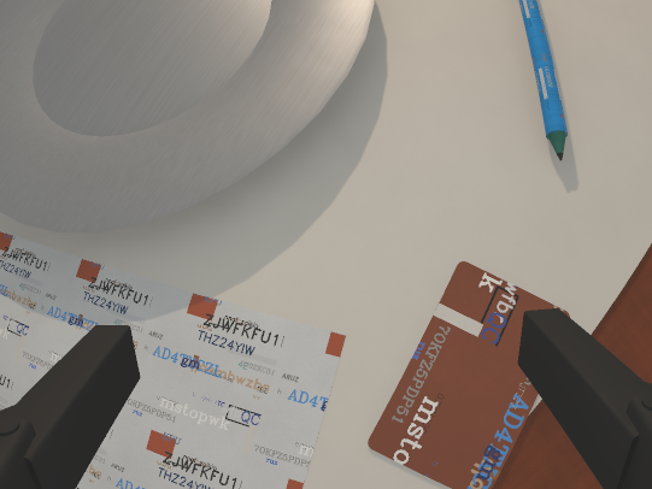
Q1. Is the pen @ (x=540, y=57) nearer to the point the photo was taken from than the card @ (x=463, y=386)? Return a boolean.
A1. False

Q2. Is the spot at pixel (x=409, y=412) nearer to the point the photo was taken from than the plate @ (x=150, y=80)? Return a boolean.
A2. True

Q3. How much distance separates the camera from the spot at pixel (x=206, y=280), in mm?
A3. Looks like 219 millimetres.

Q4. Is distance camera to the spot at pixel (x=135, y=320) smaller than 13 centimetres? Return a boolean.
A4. False

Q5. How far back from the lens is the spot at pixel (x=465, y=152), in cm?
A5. Roughly 22.3 centimetres from the viewpoint.

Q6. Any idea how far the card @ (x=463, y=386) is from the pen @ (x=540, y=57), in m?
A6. Approximately 0.160 metres.

